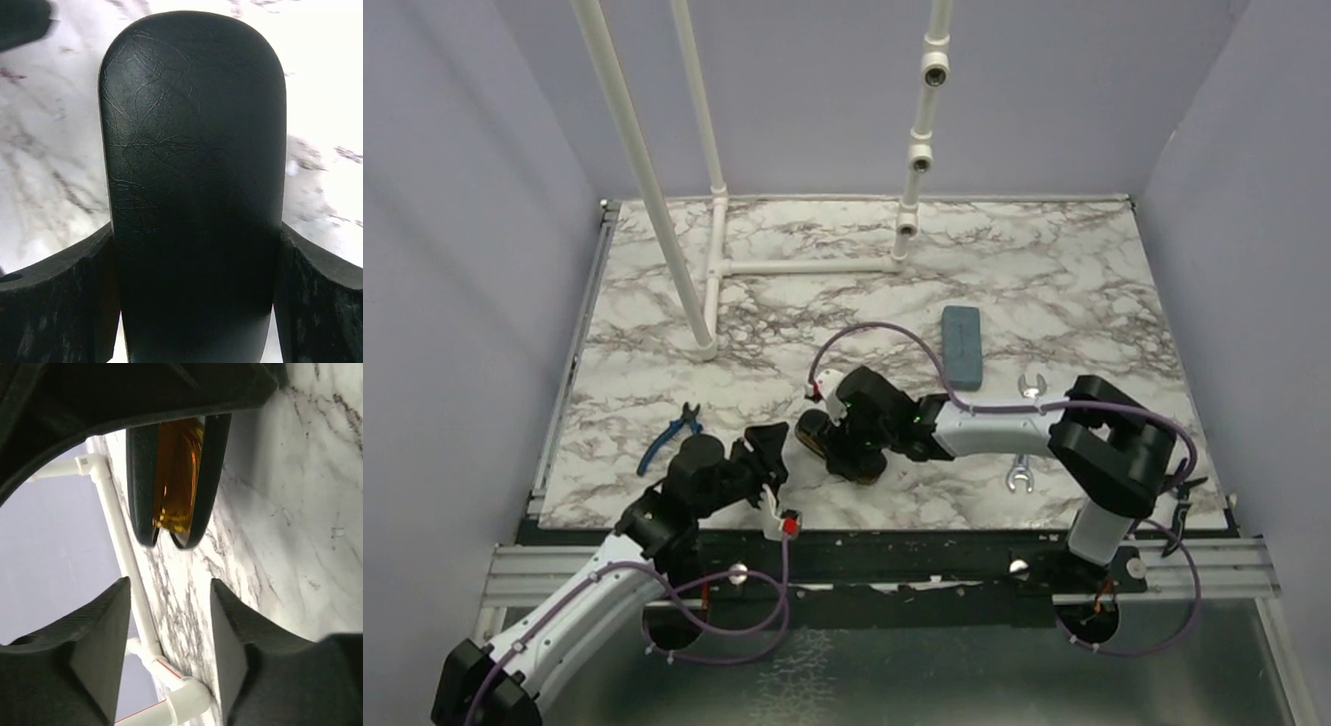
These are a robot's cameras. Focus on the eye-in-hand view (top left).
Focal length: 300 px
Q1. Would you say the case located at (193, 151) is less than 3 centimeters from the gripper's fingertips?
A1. no

